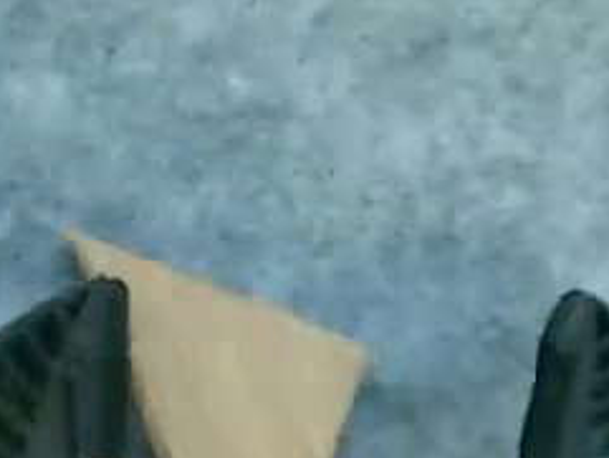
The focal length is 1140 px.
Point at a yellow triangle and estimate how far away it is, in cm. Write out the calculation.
Position in the image: (241, 388)
Edge pixels: (156, 453), (363, 371)
Span in pixels = sqrt((363 - 156)^2 + (453 - 371)^2) = 223 px
Physical span ≈ 2.3 cm
Depth = focal length * physical span / span in pixels = 1140 * 2.3 / 223 = 11.8 cm
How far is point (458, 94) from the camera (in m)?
0.134
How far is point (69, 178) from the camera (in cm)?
13.1
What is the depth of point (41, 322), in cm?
11.1
